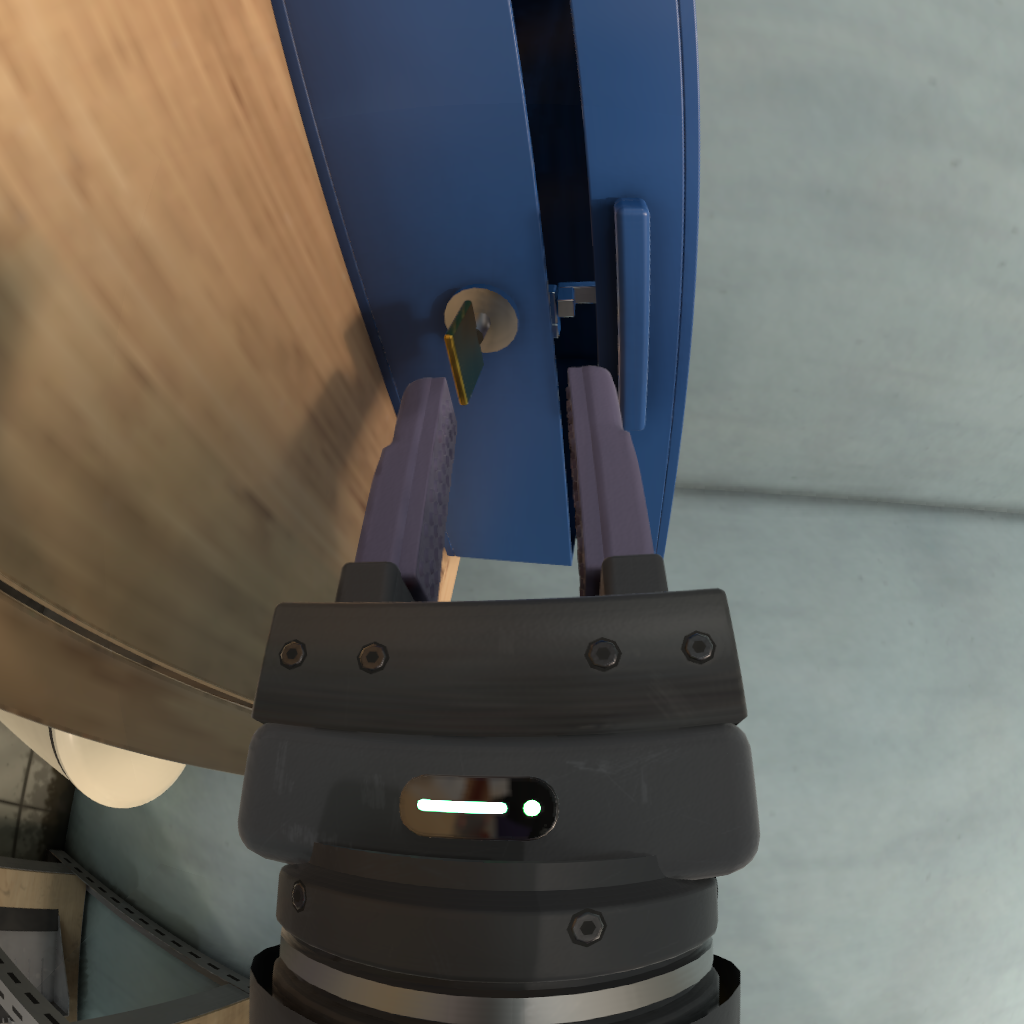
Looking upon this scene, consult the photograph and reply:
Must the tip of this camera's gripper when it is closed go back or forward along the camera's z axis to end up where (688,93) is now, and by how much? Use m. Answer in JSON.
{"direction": "back", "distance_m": 0.039}

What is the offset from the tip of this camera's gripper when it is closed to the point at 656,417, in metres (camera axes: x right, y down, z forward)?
(0.048, -0.002, 0.037)

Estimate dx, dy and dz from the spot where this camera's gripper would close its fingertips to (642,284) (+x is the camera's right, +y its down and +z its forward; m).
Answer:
(0.033, -0.028, -0.009)

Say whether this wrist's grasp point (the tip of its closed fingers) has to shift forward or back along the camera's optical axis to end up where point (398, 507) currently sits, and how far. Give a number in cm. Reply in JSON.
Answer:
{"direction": "back", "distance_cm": 3.0}

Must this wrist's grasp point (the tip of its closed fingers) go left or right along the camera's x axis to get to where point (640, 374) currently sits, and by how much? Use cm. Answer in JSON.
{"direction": "right", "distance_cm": 3.6}

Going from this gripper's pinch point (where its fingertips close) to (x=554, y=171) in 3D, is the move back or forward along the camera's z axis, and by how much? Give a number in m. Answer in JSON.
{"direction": "forward", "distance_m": 0.119}

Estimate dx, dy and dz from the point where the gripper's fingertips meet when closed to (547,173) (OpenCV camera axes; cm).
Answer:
(2.0, -16.0, 12.0)

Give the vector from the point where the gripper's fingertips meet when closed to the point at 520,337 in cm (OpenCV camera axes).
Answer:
(0.3, -2.3, 2.2)

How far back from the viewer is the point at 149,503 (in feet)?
0.266

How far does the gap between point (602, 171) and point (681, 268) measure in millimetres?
34

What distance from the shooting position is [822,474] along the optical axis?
0.665 metres

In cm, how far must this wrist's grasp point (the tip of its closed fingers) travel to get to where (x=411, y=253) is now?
5.3

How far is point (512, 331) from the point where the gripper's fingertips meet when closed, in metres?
0.030

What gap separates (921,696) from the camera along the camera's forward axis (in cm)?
52.7

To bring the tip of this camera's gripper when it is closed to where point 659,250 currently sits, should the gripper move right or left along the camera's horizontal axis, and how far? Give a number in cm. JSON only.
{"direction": "right", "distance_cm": 3.9}

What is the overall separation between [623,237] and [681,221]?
0.020 m

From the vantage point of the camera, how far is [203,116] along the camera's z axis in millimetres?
73

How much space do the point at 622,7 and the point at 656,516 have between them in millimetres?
173

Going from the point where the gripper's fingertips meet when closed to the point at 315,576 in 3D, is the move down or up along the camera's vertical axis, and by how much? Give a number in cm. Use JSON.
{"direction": "down", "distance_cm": 4.7}

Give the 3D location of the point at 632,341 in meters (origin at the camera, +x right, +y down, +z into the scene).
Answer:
(0.032, -0.045, 0.131)
